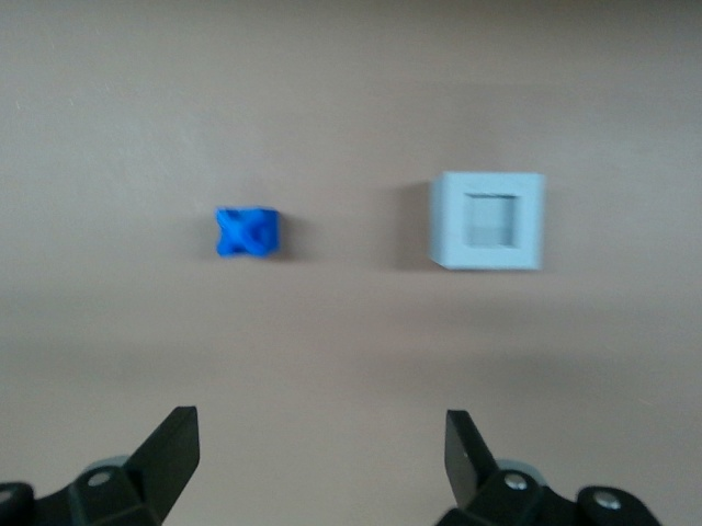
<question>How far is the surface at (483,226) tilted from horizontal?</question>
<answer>3 degrees</answer>
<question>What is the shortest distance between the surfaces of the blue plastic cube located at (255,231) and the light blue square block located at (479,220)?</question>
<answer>16.3 cm</answer>
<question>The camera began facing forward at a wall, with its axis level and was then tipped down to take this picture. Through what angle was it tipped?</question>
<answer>84 degrees</answer>
